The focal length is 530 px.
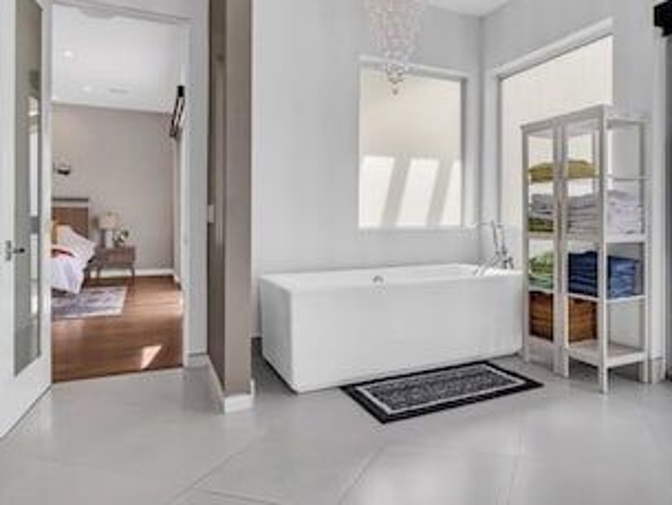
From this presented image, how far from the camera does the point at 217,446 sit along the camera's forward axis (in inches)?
95.7

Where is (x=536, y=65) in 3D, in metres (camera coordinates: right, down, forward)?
(1.66, -1.53, 3.98)

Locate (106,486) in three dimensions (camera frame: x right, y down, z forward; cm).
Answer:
(-79, 83, 215)

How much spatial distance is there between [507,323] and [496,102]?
6.82 ft

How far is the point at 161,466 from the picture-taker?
7.49 ft

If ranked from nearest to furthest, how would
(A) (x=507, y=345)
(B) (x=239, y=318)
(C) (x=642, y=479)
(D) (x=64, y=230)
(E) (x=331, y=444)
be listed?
1. (C) (x=642, y=479)
2. (E) (x=331, y=444)
3. (B) (x=239, y=318)
4. (A) (x=507, y=345)
5. (D) (x=64, y=230)

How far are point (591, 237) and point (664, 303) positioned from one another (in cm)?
61

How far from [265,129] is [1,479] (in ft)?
8.09

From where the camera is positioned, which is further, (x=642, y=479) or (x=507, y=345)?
(x=507, y=345)

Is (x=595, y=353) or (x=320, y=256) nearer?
(x=595, y=353)

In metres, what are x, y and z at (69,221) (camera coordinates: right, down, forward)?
(-3.83, -0.52, 8.67)

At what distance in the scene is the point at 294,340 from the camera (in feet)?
9.90

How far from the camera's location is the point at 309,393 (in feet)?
9.92

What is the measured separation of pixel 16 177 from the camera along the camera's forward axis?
2.98 meters

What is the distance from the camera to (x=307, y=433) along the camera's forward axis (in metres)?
2.50

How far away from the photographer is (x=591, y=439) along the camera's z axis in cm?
222

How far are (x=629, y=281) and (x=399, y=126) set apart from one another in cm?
225

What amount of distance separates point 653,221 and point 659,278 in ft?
1.14

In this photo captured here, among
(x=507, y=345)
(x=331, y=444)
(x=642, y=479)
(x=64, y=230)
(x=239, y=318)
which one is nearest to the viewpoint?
(x=642, y=479)

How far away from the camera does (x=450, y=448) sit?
223 cm

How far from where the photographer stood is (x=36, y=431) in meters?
2.76

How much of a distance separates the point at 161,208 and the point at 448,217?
5992mm

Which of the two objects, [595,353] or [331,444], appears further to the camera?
[595,353]
